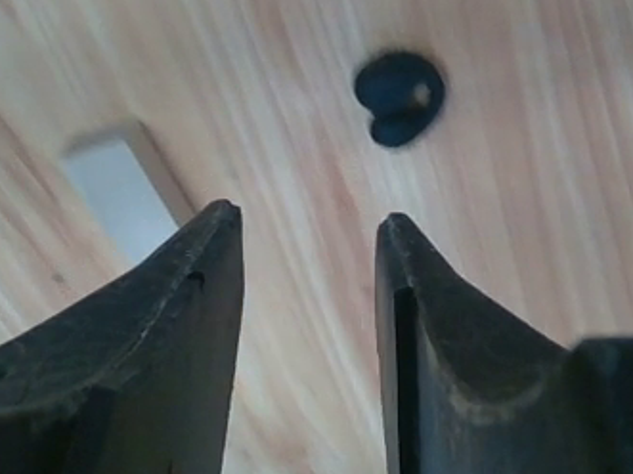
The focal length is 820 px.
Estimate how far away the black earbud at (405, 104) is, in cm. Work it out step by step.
Physical size ≈ 2.3 cm
Edge pixels: (384, 51), (418, 135)
Size in the image = √((418 − 384)² + (135 − 51)²) = 91 px
Distance from the camera = focal length × physical size ÷ size in the image = 820 × 2.3 ÷ 91 = 20.7 cm
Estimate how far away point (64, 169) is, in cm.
23.4
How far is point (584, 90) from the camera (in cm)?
21.0
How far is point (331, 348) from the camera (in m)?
0.277
